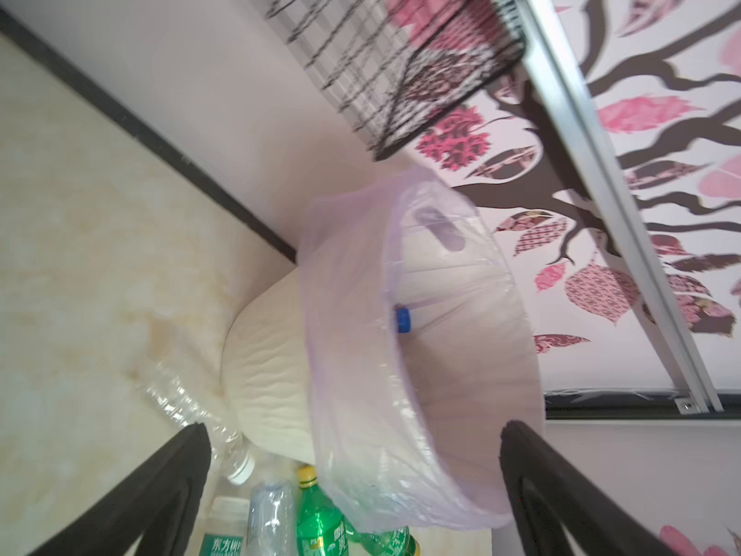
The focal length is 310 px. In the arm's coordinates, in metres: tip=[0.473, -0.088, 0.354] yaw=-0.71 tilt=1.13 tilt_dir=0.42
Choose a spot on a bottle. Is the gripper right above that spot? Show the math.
Bottle: at (228, 514)
Going straight down, the gripper lands at: (120, 445)
Offset right in the image ≈ 0.108 m
Offset up in the image ≈ -0.060 m
Image right, in the arm's axes = (cos(yaw), sin(yaw)) = (cos(-0.71), sin(-0.71)) = (0.758, -0.652)
Image up, in the arm's axes = (-sin(yaw), cos(yaw)) = (0.652, 0.758)
Move = offset right · image right + offset up · image up = 0.108 · (0.758, -0.652) + (-0.060) · (0.652, 0.758) = (0.043, -0.116) m
Target = tip + move = (0.473, -0.088) + (0.043, -0.116) = (0.516, -0.204) m
Distance to move = √(0.043² + (-0.116)²) = 0.124 m
Lined up (within 0.02 m)? 0.124 ≥ 0.02, so no
